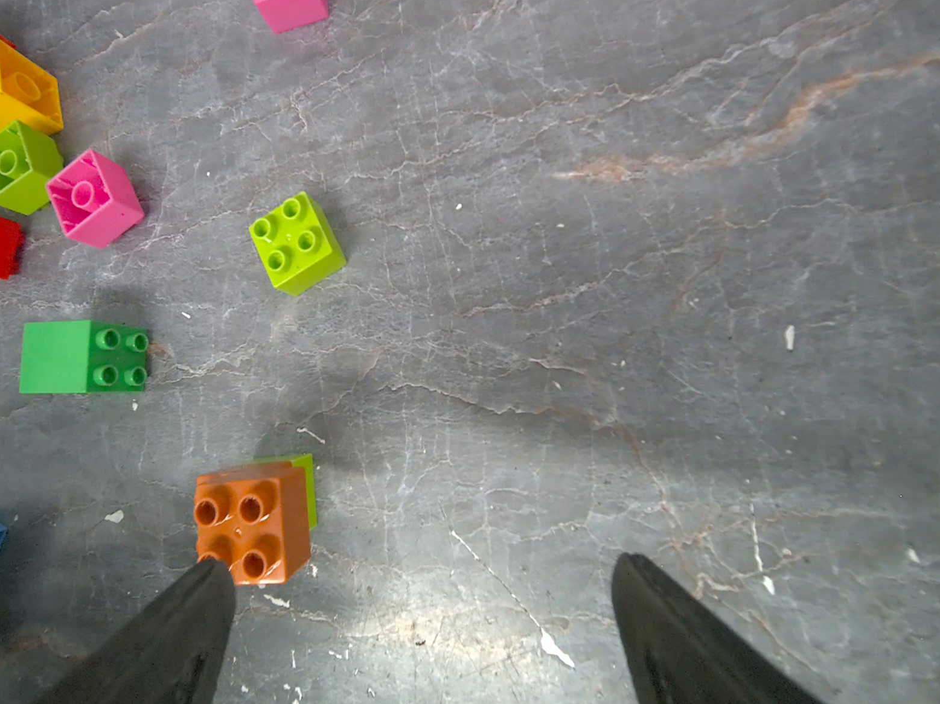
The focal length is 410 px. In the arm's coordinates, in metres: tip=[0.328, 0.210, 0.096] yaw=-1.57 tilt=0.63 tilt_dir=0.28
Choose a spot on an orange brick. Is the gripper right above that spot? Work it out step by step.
Orange brick: at (250, 512)
Spot straight below the gripper: (462, 497)
Gap right in the picture ≈ -0.064 m
Gap up in the picture ≈ 0.004 m
Picture right, in the arm's axes = (cos(yaw), sin(yaw)) = (cos(-1.57), sin(-1.57)) = (0.001, -1.000)
Picture up, in the arm's axes = (-sin(yaw), cos(yaw)) = (1.000, 0.001)
Move = gap right * picture right + gap up * picture up = -0.064 * (0.001, -1.000) + 0.004 * (1.000, 0.001) = (0.004, 0.064) m
New position = tip + move = (0.328, 0.210) + (0.004, 0.064) = (0.332, 0.274) m
Length of the move = sqrt(0.004^2 + 0.064^2) = 0.064 m
Lined up (within 0.02 m)? 0.064 >= 0.02, so no
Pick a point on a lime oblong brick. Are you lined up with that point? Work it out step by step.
Lime oblong brick: at (295, 241)
Spot straight below the gripper: (462, 497)
Gap right in the picture ≈ -0.072 m
Gap up in the picture ≈ 0.106 m
Picture right, in the arm's axes = (cos(yaw), sin(yaw)) = (cos(-1.57), sin(-1.57)) = (0.001, -1.000)
Picture up, in the arm's axes = (-sin(yaw), cos(yaw)) = (1.000, 0.001)
Move = gap right * picture right + gap up * picture up = -0.072 * (0.001, -1.000) + 0.106 * (1.000, 0.001) = (0.106, 0.072) m
New position = tip + move = (0.328, 0.210) + (0.106, 0.072) = (0.434, 0.282) m
Length of the move = sqrt(0.106^2 + 0.072^2) = 0.128 m
Lined up (within 0.02 m)? 0.128 >= 0.02, so no
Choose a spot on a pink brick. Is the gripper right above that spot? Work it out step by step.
Pink brick: at (90, 190)
Spot straight below the gripper: (462, 497)
Gap right in the picture ≈ -0.191 m
Gap up in the picture ≈ 0.140 m
Picture right, in the arm's axes = (cos(yaw), sin(yaw)) = (cos(-1.57), sin(-1.57)) = (0.001, -1.000)
Picture up, in the arm's axes = (-sin(yaw), cos(yaw)) = (1.000, 0.001)
Move = gap right * picture right + gap up * picture up = -0.191 * (0.001, -1.000) + 0.140 * (1.000, 0.001) = (0.140, 0.191) m
New position = tip + move = (0.328, 0.210) + (0.140, 0.191) = (0.468, 0.401) m
Length of the move = sqrt(0.140^2 + 0.191^2) = 0.237 m
Lined up (within 0.02 m)? 0.237 >= 0.02, so no
